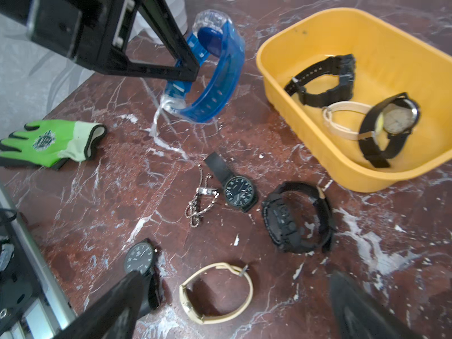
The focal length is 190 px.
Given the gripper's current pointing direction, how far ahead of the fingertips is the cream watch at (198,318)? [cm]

Looks like 4.3 centimeters.

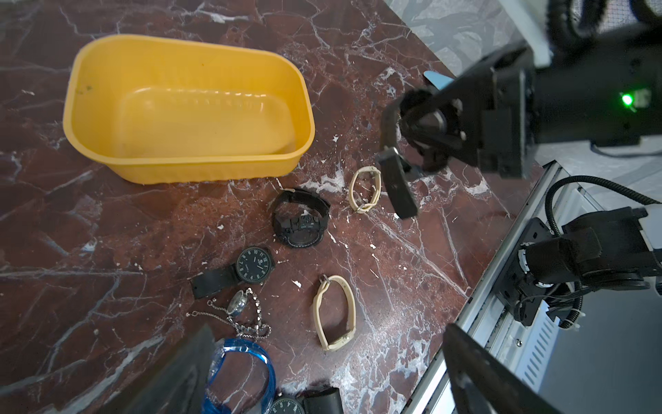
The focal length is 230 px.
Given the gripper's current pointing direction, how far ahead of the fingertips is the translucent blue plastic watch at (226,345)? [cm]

Looks like 7.5 centimeters.

